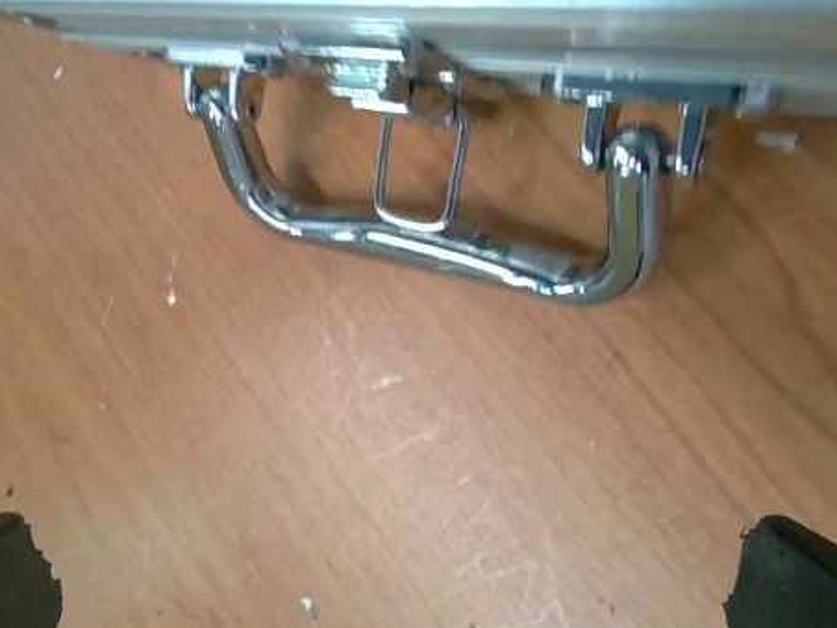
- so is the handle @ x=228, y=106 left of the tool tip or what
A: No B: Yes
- B
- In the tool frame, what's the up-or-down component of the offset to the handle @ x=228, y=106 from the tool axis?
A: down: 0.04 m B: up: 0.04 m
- B
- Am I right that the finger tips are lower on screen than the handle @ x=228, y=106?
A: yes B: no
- A
